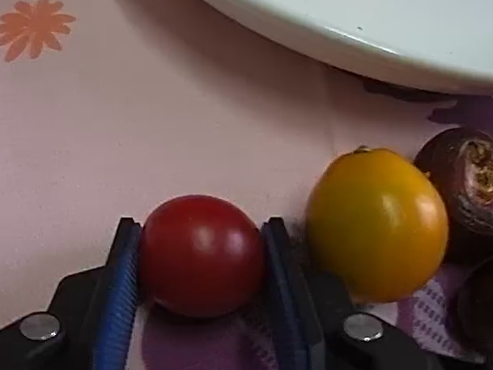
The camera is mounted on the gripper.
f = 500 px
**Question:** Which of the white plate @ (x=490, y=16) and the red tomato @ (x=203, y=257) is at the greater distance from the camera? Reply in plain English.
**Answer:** Of the white plate @ (x=490, y=16) and the red tomato @ (x=203, y=257), the one sitting further away is the white plate.

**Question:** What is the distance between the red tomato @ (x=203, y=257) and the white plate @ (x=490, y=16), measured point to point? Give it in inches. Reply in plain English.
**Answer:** Between the red tomato @ (x=203, y=257) and the white plate @ (x=490, y=16), the distance is 7.2 inches.

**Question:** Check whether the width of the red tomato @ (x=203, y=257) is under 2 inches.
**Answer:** Yes

